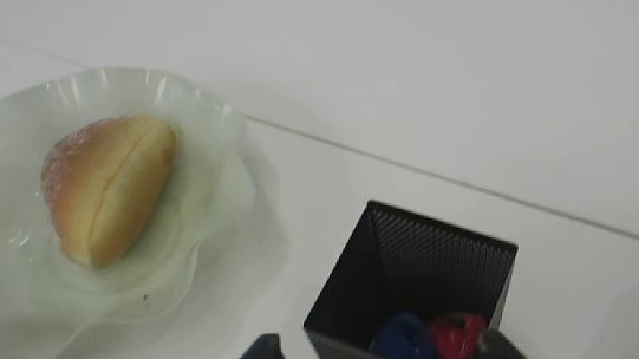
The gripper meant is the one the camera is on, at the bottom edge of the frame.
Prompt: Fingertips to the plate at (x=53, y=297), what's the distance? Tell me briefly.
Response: The fingertips are 33.5 centimetres from the plate at (x=53, y=297).

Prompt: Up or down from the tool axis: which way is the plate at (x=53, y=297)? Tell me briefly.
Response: Move down.

